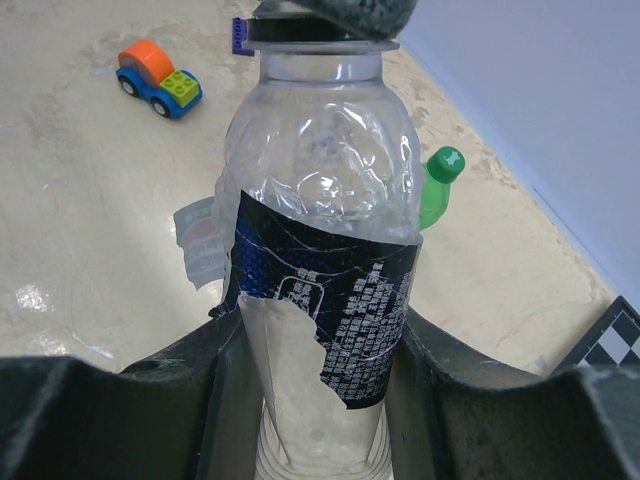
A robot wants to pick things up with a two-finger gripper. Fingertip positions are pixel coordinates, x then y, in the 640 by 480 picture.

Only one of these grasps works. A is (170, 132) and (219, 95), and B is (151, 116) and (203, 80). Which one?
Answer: B

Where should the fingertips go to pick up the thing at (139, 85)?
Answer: [[128, 95], [188, 67]]

